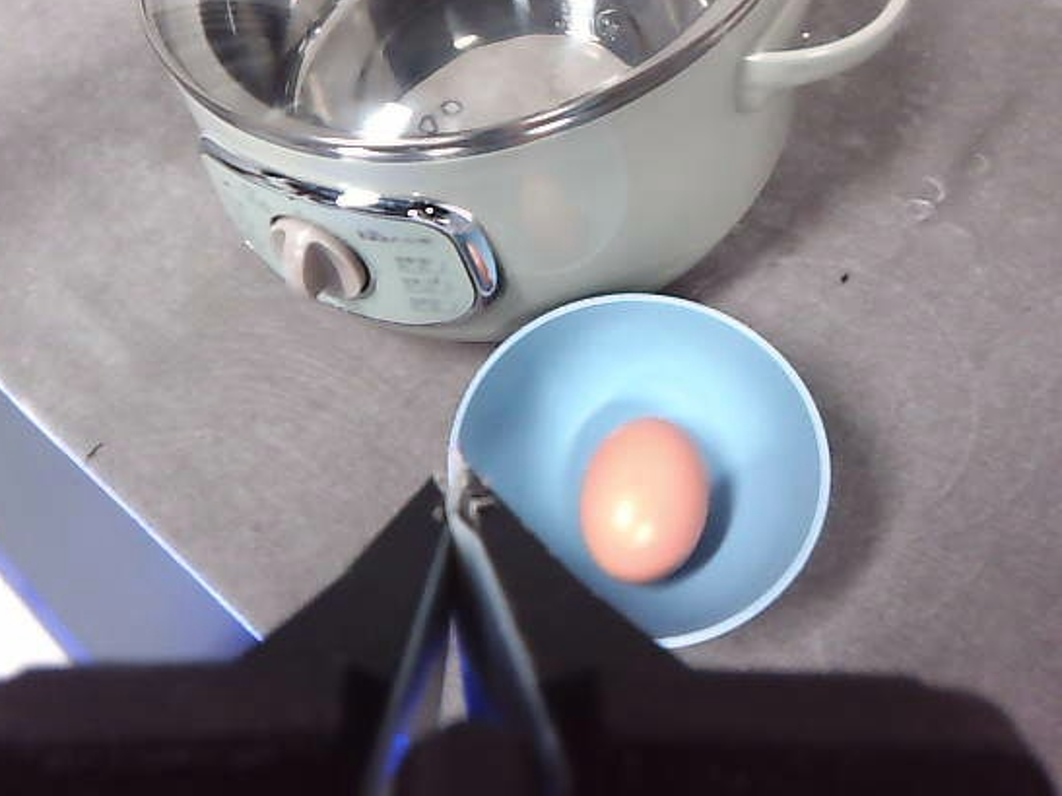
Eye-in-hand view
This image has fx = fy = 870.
[request] How wide should I open the fingers to get around the brown egg (centimeters)?
[reply] The estimated width of the brown egg is 4.3cm.
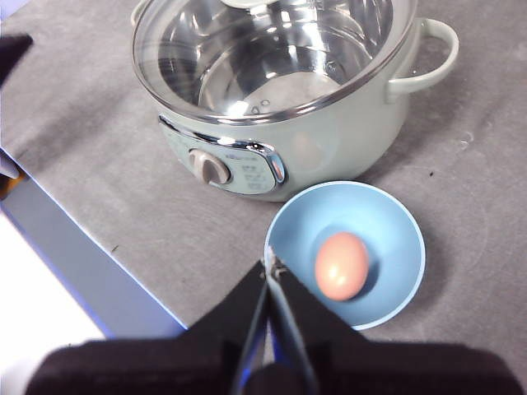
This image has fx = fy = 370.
[request] How wide should I open the fingers to get around the egg (centimeters)?
[reply] The estimated width of the egg is 4.3cm.
